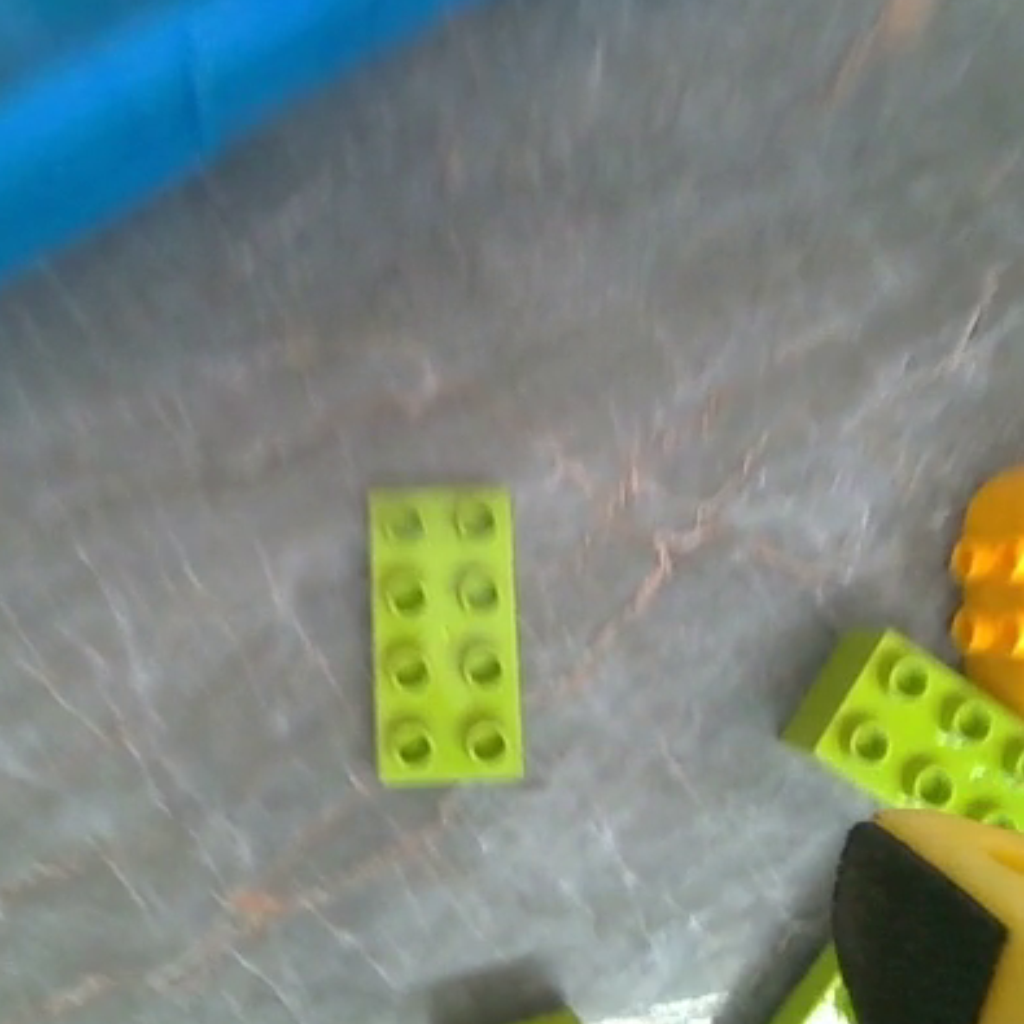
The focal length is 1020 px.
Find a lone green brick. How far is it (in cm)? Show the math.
Pixel: (447, 633)
Edge pixels: (438, 486), (451, 781)
Size in the image = sqrt((451 - 438)**2 + (781 - 486)**2) = 295 px
Real size ~ 6.5 cm
Depth = focal length * real size / size in the image = 1020 * 6.5 / 295 = 22.5 cm
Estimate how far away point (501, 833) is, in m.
0.229
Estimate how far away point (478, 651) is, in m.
0.221
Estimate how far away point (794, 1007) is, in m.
0.218
